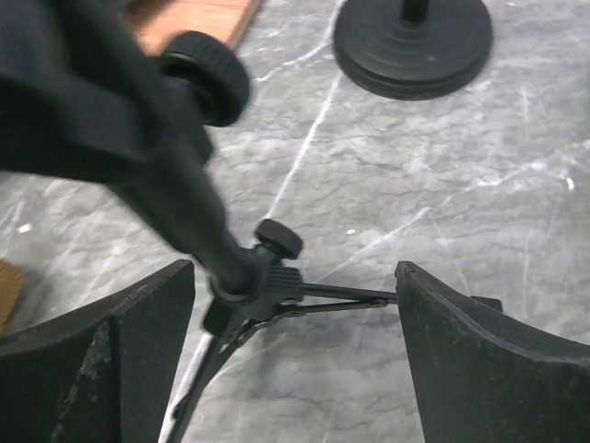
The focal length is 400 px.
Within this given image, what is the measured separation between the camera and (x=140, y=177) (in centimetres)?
7.3

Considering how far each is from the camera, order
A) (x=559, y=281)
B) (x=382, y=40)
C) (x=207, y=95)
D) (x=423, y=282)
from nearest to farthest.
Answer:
(x=207, y=95) → (x=423, y=282) → (x=559, y=281) → (x=382, y=40)

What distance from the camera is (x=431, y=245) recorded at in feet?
0.712

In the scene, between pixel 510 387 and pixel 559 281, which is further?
pixel 559 281

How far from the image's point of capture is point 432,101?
0.257m

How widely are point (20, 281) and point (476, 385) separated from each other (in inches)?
9.13

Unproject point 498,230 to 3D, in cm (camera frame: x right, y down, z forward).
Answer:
(11.2, 0.5, 21.6)

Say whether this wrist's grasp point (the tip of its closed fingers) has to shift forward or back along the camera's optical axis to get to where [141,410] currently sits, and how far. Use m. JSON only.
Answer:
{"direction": "back", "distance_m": 0.043}

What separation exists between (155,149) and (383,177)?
0.186 metres

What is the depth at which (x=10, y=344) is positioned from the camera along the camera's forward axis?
75mm

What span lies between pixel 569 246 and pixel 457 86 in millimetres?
120

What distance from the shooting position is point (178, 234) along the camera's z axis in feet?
0.317

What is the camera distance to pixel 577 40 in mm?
266

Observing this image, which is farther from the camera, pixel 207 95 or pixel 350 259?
pixel 350 259

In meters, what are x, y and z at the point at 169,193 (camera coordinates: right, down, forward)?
(-0.026, -0.006, 0.082)

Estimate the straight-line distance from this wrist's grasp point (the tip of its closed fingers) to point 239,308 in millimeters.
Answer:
26

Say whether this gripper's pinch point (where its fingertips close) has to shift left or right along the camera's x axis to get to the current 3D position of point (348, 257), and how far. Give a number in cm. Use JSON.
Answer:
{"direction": "right", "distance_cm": 3.0}

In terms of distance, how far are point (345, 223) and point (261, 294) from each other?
91 mm

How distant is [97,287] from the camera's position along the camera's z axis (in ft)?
0.755

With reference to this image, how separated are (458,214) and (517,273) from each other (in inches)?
1.71

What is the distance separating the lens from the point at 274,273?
158mm

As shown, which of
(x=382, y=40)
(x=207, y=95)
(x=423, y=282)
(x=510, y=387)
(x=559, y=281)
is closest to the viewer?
(x=510, y=387)

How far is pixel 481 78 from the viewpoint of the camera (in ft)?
0.855

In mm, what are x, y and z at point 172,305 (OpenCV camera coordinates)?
(-39, 27, 130)

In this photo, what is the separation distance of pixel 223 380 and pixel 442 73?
0.726ft

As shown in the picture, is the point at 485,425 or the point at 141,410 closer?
the point at 485,425

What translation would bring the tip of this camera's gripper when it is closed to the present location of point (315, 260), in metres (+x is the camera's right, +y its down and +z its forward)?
(0.012, 0.004, 0.072)
